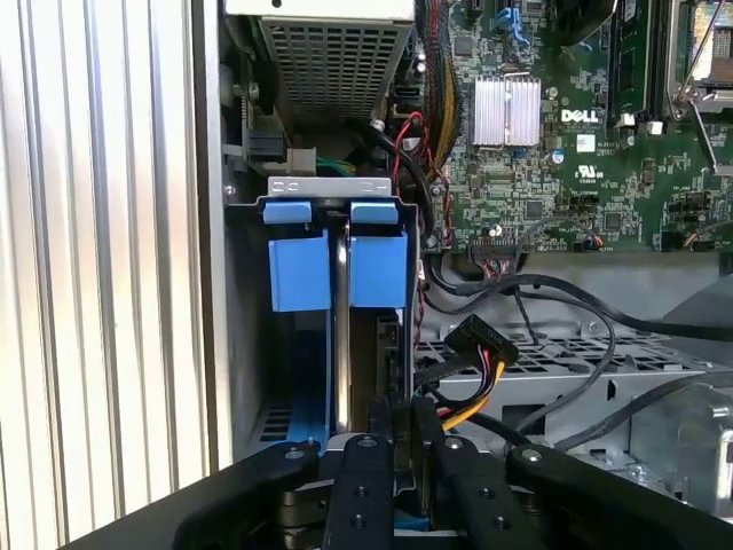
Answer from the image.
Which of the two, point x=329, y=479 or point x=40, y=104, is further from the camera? Point x=40, y=104.
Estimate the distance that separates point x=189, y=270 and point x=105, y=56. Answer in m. Approximately 0.152 m.
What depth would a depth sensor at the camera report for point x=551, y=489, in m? Approximately 0.096 m.
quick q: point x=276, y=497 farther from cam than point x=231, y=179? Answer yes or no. No.
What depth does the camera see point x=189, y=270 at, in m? Approximately 0.317 m.
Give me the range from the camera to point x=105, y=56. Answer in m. Approximately 0.299 m.
